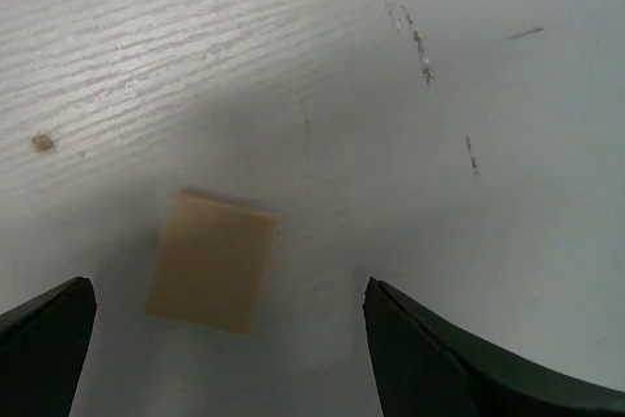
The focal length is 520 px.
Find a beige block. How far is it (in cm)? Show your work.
Position in the image: (214, 244)
Endpoints: (197, 323), (225, 205)
Span in the image = √((225 - 197)² + (323 - 205)²) = 121 px
Real span ≈ 3.4 cm
Distance from the camera = focal length × real span / span in the image = 520 × 3.4 / 121 = 14.6 cm
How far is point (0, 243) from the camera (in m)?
0.151
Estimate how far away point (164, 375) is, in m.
0.165
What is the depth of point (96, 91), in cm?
14.3
